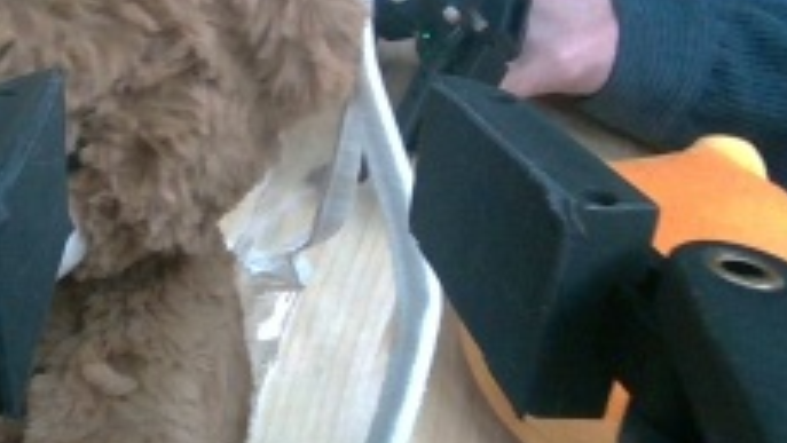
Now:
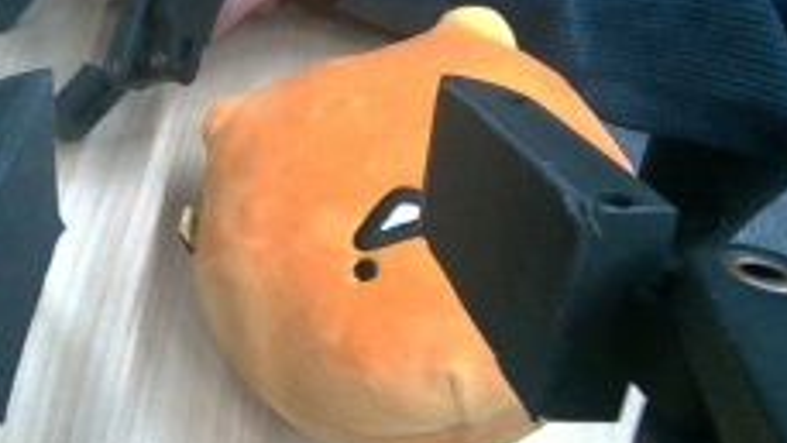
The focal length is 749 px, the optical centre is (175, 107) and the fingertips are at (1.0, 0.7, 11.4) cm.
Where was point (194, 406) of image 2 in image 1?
[438, 432]
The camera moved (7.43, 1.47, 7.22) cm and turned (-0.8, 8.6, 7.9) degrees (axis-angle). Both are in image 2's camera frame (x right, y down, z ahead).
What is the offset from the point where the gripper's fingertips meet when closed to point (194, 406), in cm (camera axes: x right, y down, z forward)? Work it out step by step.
Same point in image 1: (438, 432)
Lens distortion: small
Without the rotation = (438, 432) rotated by (0.8, -8.6, -7.9) degrees = (355, 376)
Parallax in x = 355 - 194 = 161 px
Pixels from centre = 355 - 175 = 180 px
Depth = (focal length * move right - pixels from centre * move ahead) / parallax = (749 * 7.43 - 180 * 7.22) / 161 = (5565.07 - 1299.6) / 161 = 4265.47 / 161 = 26.5 cm
Right of the camera = (x - centre x) * depth / focal length = (194 - 175) * 26.5 / 749 = 0.7 cm
Down from the camera = (y - centre y) * depth / focal length = (406 - 107) * 26.5 / 749 = 10.6 cm
From the fingertips = (right, down, depth) - fingertips = (0.7, 10.6, 26.5) - (1.0, 0.7, 11.4) = (-0.3, 9.9, 15.1) cm
Would the fingertips close on that exact spot? no
